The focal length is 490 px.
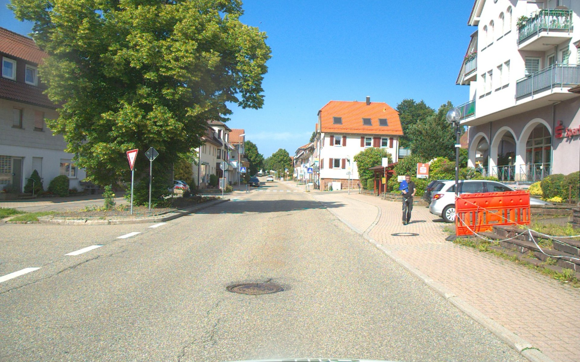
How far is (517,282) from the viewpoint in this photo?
740 centimetres

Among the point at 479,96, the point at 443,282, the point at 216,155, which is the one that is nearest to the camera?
the point at 443,282

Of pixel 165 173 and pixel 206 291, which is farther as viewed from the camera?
pixel 165 173

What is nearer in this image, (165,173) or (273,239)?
(273,239)

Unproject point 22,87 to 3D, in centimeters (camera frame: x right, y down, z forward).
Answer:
(-1664, -531, 2986)

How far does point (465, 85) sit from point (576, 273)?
33.3 metres

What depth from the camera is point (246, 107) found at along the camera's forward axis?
23506 mm

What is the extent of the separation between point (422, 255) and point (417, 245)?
165 centimetres

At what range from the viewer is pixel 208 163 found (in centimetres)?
6289

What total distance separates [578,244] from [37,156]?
30.7 m

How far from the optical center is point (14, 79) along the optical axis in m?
29.4

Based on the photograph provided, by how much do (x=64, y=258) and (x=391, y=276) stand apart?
6423 mm

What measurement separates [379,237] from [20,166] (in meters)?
25.0

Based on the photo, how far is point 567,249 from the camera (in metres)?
8.35

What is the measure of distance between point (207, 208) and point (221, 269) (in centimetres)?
1775

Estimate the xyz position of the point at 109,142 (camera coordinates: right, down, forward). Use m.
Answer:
(-7.54, -1.38, 19.87)

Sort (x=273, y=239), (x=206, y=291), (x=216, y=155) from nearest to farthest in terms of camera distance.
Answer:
(x=206, y=291) < (x=273, y=239) < (x=216, y=155)

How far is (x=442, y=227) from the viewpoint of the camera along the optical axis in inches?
643

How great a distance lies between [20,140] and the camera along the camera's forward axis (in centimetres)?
2914

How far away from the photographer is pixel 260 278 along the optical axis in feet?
25.6

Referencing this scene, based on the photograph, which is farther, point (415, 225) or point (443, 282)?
point (415, 225)

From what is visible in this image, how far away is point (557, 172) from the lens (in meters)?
24.7

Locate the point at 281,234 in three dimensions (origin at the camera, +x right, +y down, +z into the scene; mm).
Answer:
(-397, 1606, 14637)
